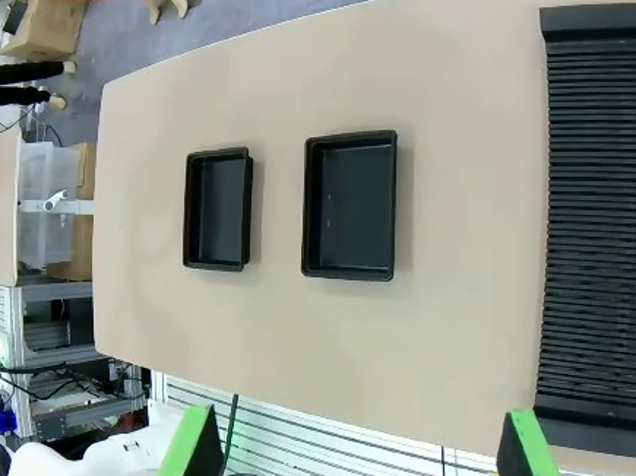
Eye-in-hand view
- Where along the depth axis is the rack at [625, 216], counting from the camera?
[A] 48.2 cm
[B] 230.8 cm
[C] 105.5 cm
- A
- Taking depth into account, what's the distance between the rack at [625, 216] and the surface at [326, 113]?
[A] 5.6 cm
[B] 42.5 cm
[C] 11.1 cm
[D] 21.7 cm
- B
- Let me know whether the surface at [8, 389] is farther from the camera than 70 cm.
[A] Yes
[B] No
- A
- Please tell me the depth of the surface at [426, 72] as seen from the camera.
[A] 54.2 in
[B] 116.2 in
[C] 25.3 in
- C
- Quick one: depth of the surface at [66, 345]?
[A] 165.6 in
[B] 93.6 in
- B
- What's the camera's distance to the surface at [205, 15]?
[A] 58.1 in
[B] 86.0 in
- B
